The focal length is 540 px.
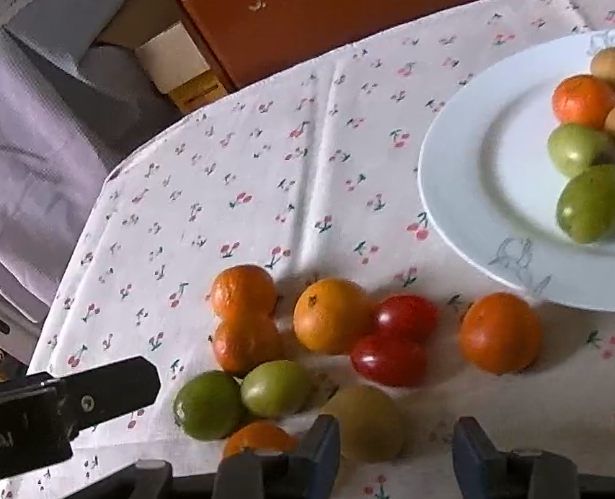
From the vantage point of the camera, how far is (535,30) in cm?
32.6

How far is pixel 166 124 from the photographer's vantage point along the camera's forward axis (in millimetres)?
664

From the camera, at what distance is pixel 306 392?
0.211 metres

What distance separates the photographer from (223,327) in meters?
0.234

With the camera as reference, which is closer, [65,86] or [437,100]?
[437,100]

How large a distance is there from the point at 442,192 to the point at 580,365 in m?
0.105

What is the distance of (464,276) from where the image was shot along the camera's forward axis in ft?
0.726

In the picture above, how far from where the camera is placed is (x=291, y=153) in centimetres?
35.6

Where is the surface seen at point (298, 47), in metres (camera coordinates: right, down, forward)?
(-0.012, -0.172, 0.436)

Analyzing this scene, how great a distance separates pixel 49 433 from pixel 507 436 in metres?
0.145

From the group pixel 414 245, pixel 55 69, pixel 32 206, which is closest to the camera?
pixel 414 245

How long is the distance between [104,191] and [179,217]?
0.151 metres

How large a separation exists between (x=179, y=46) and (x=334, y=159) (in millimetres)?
356

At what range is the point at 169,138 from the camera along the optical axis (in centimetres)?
47.5

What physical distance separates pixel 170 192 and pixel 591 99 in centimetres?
30.6

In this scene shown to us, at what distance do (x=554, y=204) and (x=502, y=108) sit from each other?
0.260ft

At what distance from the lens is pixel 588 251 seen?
0.619 ft

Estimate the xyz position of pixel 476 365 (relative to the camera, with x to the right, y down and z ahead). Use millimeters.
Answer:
(62, 43, 189)

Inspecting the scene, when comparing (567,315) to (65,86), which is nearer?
(567,315)

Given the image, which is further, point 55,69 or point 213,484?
point 55,69

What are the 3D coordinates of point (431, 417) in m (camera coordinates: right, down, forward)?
(0.044, 0.061, 0.184)

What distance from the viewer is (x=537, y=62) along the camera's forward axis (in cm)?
28.0

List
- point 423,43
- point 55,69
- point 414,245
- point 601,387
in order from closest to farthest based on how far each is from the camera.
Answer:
1. point 601,387
2. point 414,245
3. point 423,43
4. point 55,69
